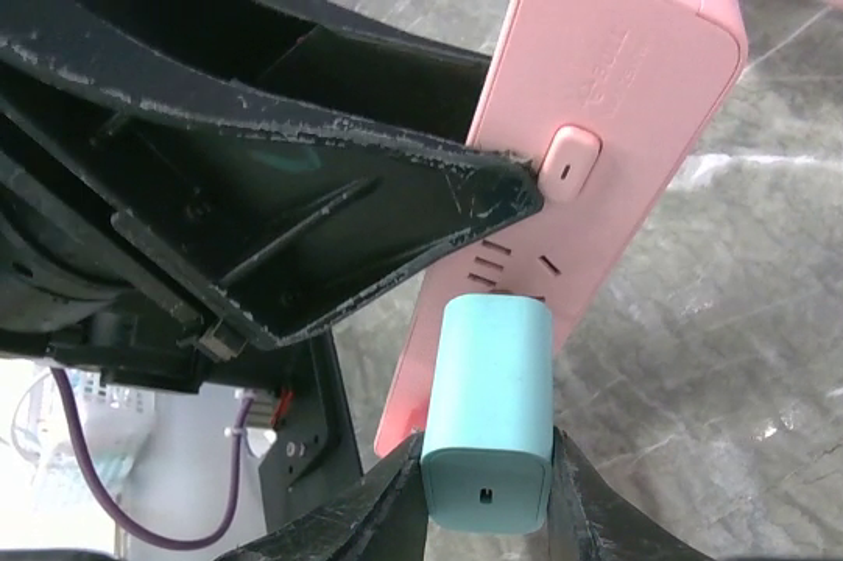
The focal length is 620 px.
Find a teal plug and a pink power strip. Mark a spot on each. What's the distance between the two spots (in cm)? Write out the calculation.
Teal plug: at (490, 424), depth ≈ 12.2 cm
Pink power strip: at (603, 89), depth ≈ 11.9 cm
Difference in the image plane ≈ 6.9 cm
Depth difference = 12.2 - 11.9 = 0.3 cm
Distance = √(difference in the image plane² + depth difference²) = √(6.9² + 0.3²) = 6.9 cm
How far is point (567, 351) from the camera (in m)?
0.27
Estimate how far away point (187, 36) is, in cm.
15.4
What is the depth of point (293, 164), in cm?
13.6
